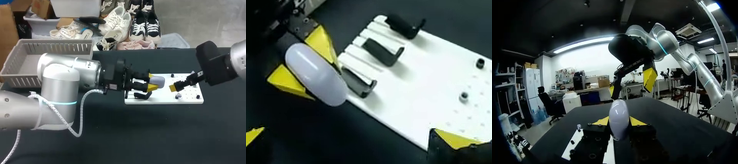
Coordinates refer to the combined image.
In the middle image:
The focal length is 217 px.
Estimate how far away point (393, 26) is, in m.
0.338
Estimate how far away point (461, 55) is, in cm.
28.9
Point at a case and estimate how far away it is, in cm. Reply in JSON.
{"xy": [314, 75], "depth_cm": 14.3}
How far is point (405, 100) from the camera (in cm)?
27.4
